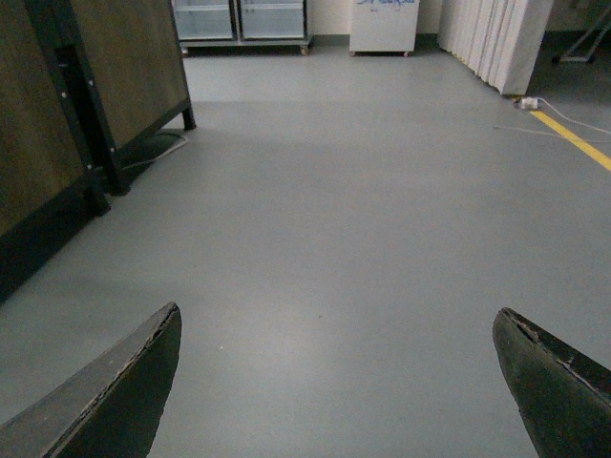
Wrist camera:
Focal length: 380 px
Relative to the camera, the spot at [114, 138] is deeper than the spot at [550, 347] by 112.4 centimeters.
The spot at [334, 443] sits 59.7 centimeters from the camera.
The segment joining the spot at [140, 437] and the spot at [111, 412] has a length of 1.5 centimeters.
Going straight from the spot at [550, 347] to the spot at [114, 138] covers 134.6 centimeters.
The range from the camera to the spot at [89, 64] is 106.8 centimeters.
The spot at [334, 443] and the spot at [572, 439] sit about 59.8 centimeters from each other.
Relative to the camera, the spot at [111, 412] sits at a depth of 6.9 centimeters.
